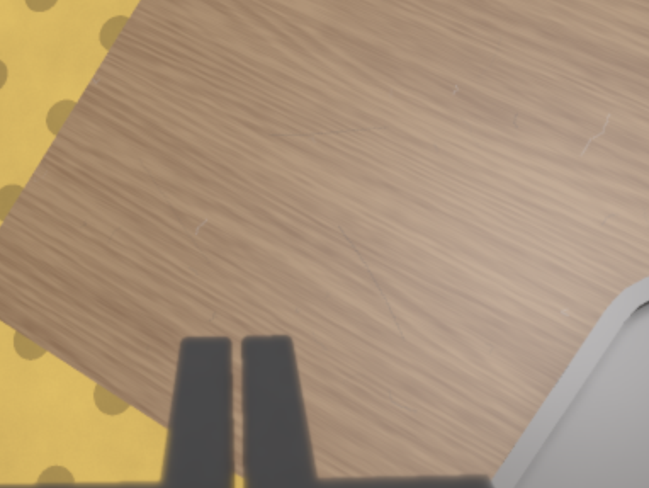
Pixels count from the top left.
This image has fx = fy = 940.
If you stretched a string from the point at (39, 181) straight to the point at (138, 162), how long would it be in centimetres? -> 4.3 cm.
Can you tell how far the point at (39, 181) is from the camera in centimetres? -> 38.6 cm.
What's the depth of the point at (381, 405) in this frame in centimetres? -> 34.0 cm.
